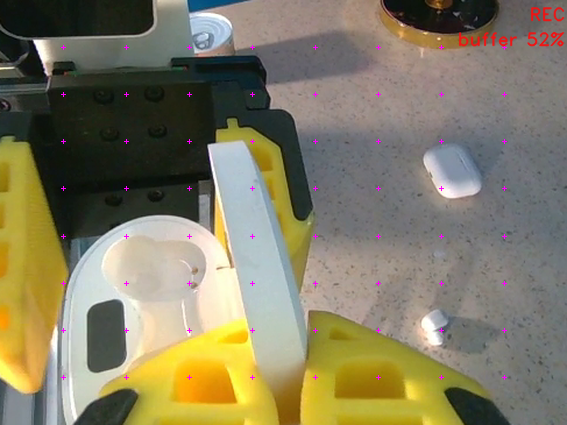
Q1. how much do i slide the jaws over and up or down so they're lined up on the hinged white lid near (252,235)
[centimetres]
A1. 0.7 cm left / 2.7 cm up.

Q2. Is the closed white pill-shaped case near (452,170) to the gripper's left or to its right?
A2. Right.

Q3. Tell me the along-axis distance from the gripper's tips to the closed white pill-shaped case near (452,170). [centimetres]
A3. 32.1 cm.

